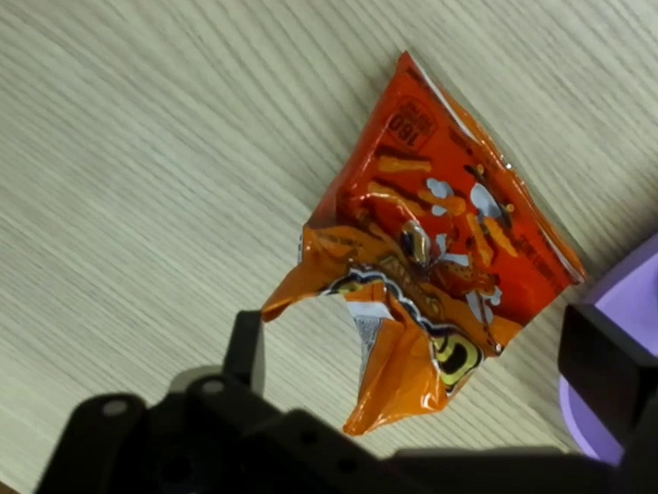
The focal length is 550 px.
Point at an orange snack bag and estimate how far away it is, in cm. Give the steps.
Pixel: (440, 205)
Edges: (328, 188), (485, 360)
Span in the image = √((485 - 328)² + (360 - 188)²) = 233 px
True span ≈ 8.3 cm
Depth = focal length · true span / span in the image = 550 · 8.3 / 233 = 19.6 cm
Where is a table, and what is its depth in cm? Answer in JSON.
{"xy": [84, 265], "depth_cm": 26.6}
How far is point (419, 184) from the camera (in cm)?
19.4
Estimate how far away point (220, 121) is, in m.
0.231
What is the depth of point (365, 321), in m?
0.231
